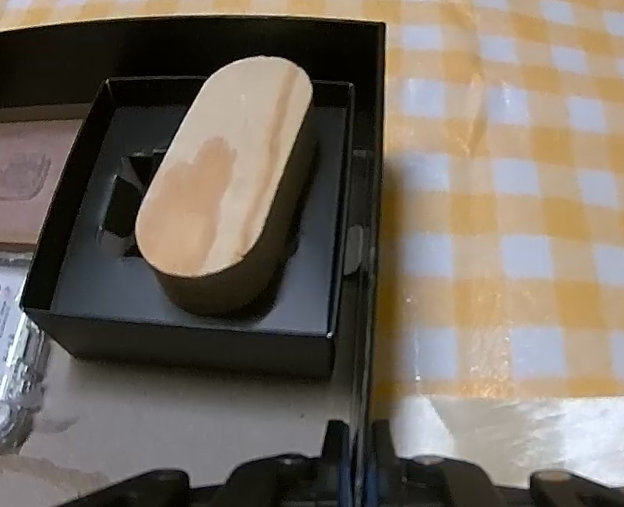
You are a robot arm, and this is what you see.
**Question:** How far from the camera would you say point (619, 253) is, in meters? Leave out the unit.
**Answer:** 0.21

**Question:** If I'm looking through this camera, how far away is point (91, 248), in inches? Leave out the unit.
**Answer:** 7

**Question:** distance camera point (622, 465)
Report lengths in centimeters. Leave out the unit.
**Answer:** 17

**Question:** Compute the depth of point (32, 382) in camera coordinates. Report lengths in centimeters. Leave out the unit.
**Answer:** 18

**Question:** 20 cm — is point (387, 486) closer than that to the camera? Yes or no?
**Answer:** yes

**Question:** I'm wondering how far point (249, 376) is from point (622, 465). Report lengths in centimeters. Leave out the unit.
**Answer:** 13

